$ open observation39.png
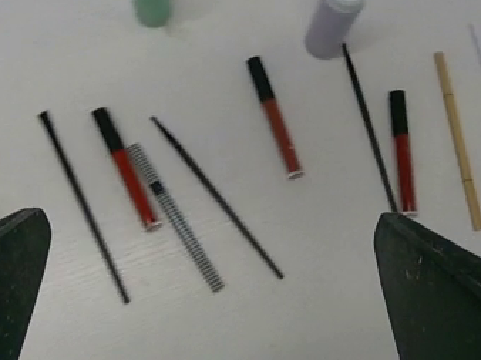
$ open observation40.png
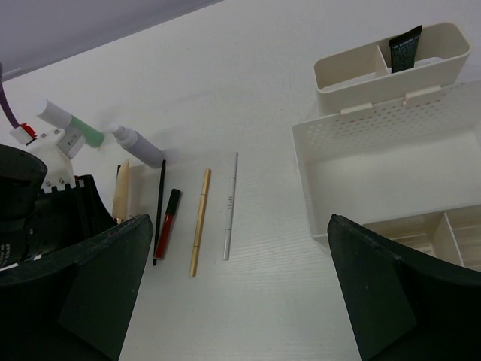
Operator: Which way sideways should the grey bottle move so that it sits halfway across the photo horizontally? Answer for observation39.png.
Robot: left
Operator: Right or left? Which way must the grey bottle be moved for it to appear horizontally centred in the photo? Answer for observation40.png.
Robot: right
